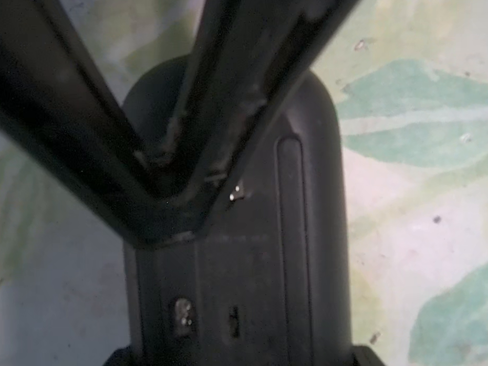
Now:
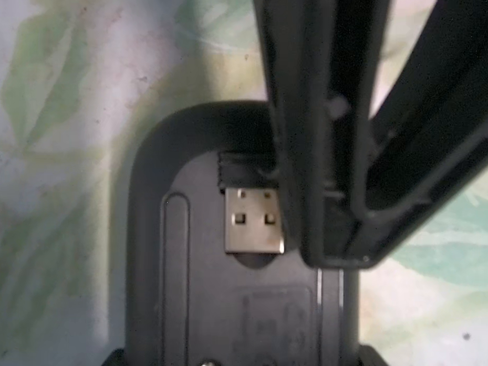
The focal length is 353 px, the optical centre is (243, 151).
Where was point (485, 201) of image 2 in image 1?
[445, 75]
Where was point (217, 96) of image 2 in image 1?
[153, 11]
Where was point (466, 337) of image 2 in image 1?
[436, 220]
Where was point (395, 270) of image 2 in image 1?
[354, 160]
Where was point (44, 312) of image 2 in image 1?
[28, 239]
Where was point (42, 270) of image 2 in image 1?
[20, 201]
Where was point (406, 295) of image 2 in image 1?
[369, 185]
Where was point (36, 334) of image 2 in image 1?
[25, 259]
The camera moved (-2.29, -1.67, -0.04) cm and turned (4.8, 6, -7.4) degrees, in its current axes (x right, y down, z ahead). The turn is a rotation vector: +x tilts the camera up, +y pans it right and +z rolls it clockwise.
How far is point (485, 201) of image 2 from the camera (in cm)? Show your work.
In image 1: (445, 75)
Lens distortion: small
Without the rotation = (445, 75) rotated by (-4.8, -6, 7.4) degrees = (402, 131)
Shift in x = 402 - 485 = -83 px
Pixels from centre = 402 - 243 = 159 px
Depth = (focal length * move right - pixels from centre * move ahead) / shift = (353 * (-2.29) - 159 * (-0.04)) / (-83) = (-808.37 - (-6.36)) / (-83) = -802.01 / (-83) = 9.7 cm
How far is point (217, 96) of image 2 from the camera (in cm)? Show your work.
In image 1: (153, 11)
Lens distortion: small, but non-square pixels can throw off triangulation
Depth by eye ~ 9.5 cm
